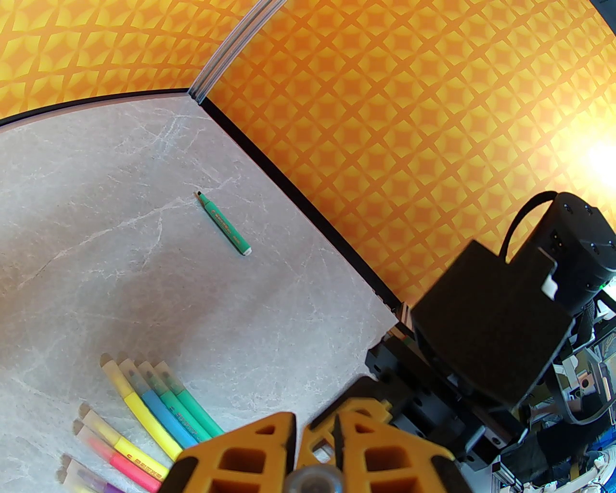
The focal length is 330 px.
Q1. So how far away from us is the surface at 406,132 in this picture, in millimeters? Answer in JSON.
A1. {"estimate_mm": 600}

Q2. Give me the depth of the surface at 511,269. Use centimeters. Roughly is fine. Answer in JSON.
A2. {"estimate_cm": 8}

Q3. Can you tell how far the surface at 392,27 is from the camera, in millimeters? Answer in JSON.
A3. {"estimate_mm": 505}

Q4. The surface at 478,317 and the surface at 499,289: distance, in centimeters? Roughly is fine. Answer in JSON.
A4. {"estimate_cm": 1}

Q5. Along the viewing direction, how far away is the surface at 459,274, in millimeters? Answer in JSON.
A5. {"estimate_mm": 85}

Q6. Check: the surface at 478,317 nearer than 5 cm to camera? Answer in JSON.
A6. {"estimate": false}

